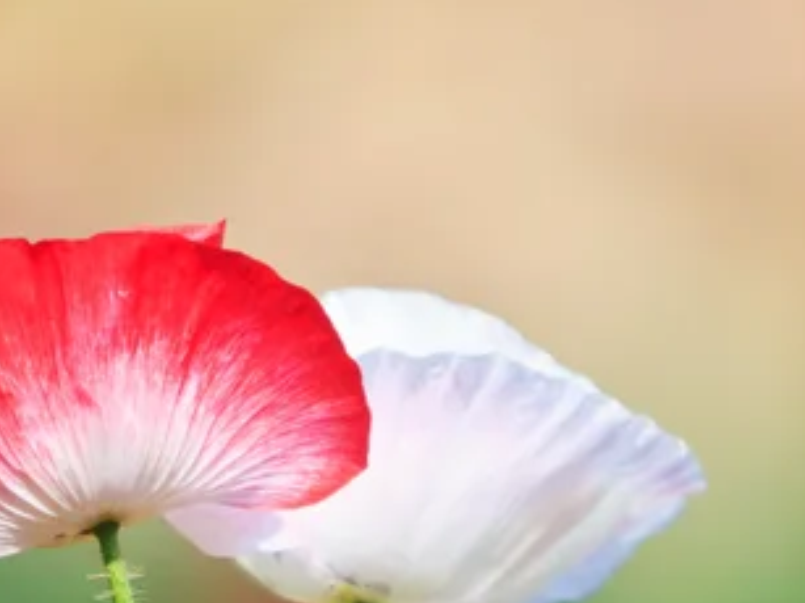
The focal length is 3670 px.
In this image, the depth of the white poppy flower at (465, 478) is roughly 43.9 centimeters.
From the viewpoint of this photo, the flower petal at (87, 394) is 41.0 centimeters away.
